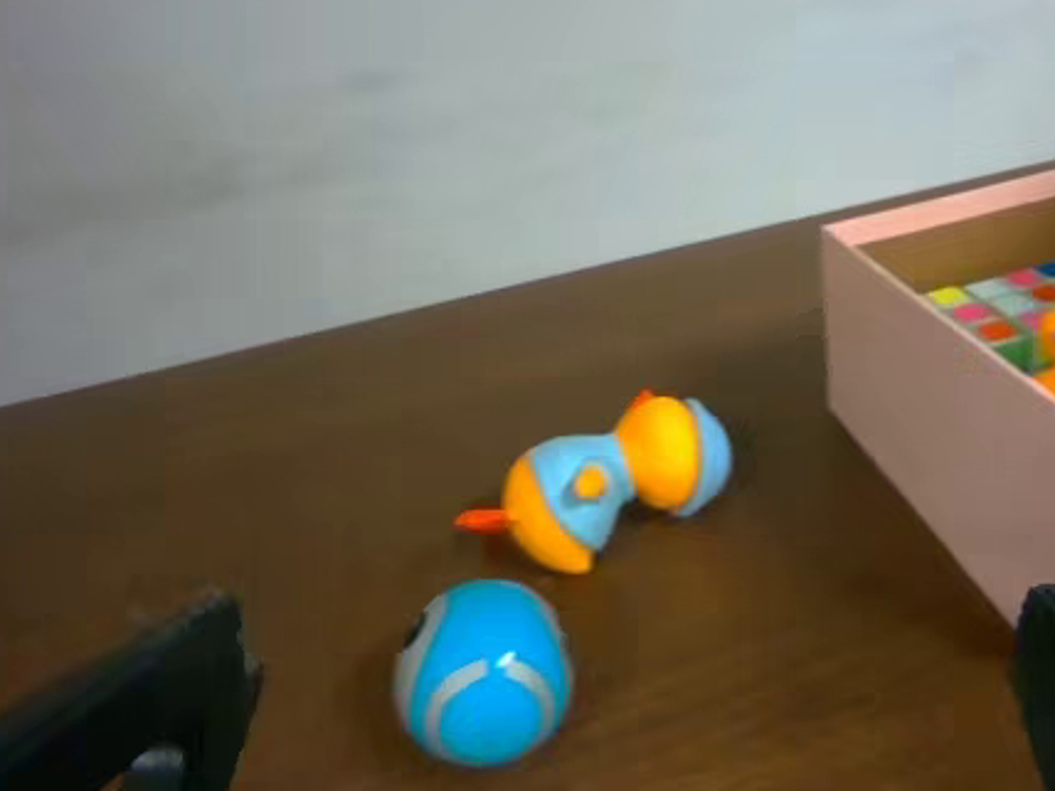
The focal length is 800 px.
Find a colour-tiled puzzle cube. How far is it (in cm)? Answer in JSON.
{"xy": [1009, 299], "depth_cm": 37.6}
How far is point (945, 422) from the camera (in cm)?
30.3
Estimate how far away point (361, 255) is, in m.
0.59
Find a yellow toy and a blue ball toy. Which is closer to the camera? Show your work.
Yellow toy: pixel (656, 462), depth: about 34.7 cm
Blue ball toy: pixel (481, 683), depth: about 24.6 cm
Compare the depths: 24.6 < 34.7
Closer to the camera: blue ball toy
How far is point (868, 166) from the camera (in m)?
0.65
